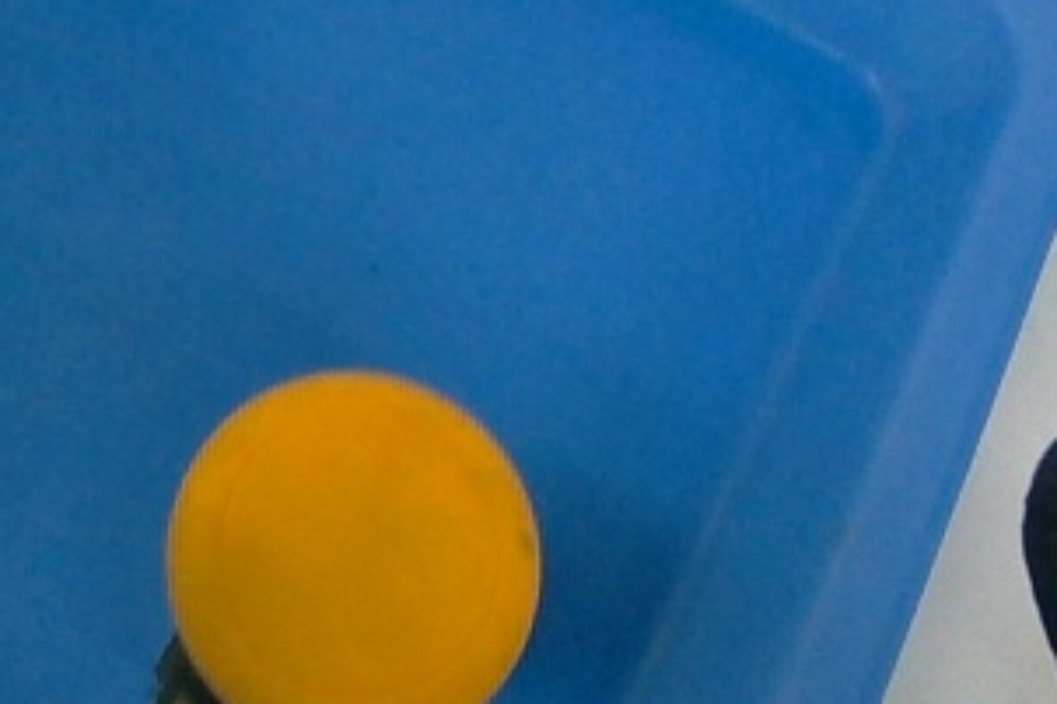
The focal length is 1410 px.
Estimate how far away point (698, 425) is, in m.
0.233
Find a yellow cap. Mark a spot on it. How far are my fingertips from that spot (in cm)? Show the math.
Where the fingertips would meet: pixel (449, 485), depth ≈ 10.1 cm
Yellow cap: pixel (348, 562), depth ≈ 13.7 cm
Ahead = object depth - fingertip depth = 13.7 - 10.1 = 3.6 cm
Right of the fingertips ≈ -0.7 cm
Down from the fingertips ≈ 1.6 cm
Straight-line distance = √(ahead² + right² + down²) = √(3.6² + (-0.7)² + 1.6²) = 4.0 cm
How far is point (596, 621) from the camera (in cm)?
21.6
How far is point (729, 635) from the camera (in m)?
0.202
